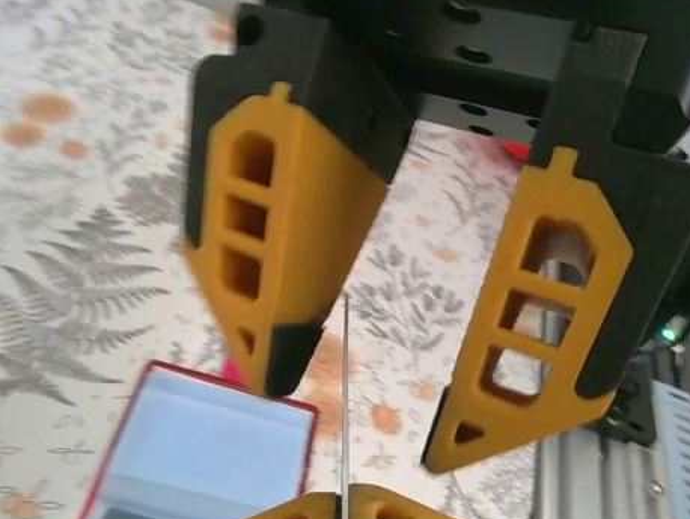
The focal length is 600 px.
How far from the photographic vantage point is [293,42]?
4.34 inches

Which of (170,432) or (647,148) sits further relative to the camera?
(170,432)

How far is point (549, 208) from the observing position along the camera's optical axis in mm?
94

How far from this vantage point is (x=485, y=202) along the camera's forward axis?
557 millimetres

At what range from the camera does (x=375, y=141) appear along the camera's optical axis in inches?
5.65

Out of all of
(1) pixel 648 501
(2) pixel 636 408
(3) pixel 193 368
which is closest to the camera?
(3) pixel 193 368

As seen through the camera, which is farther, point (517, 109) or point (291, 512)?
point (517, 109)

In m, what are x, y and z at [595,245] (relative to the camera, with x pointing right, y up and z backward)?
(0.038, 0.002, -0.092)

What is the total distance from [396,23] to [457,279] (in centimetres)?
37.1

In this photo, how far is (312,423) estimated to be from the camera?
33.8 cm

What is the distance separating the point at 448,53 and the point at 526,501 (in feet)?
1.013

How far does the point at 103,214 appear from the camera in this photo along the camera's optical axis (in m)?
0.411

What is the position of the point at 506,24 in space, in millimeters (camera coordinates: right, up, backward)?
(26, 38, -99)

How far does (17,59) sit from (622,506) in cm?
57.7

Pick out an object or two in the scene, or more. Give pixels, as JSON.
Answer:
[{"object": "thin card", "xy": [345, 397]}]

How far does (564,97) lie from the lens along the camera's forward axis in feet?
0.298

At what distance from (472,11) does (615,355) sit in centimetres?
6.0

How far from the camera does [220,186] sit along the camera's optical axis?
0.388 ft
